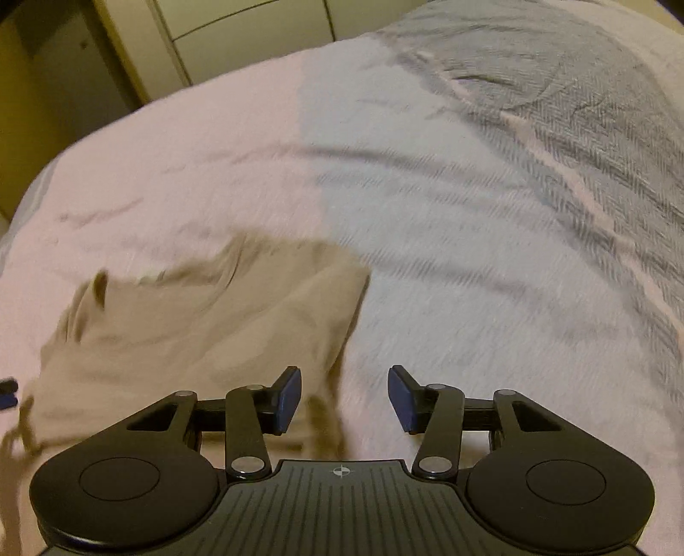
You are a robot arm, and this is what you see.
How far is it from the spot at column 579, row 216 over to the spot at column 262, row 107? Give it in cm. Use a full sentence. The spot at column 579, row 216 and the spot at column 262, row 107 sit about 52.3 cm from each other.
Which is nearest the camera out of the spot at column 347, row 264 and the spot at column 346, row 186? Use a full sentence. Of the spot at column 347, row 264 and the spot at column 346, row 186, the shallower in depth is the spot at column 347, row 264.
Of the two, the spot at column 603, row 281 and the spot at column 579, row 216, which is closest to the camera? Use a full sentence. Weighing the spot at column 603, row 281 against the spot at column 579, row 216 for camera distance, the nearer is the spot at column 603, row 281.
